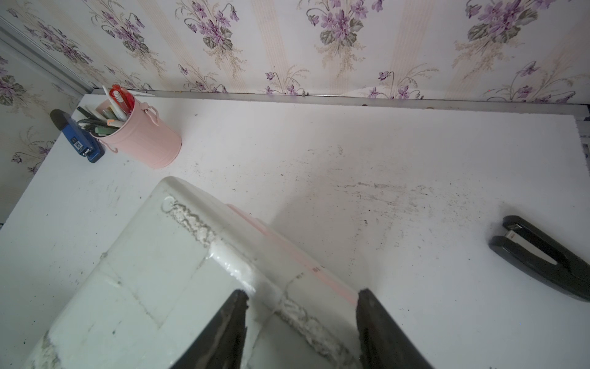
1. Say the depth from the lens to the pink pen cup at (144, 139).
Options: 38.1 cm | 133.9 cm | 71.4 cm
38.1 cm
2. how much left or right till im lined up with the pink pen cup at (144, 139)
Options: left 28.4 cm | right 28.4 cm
left 28.4 cm
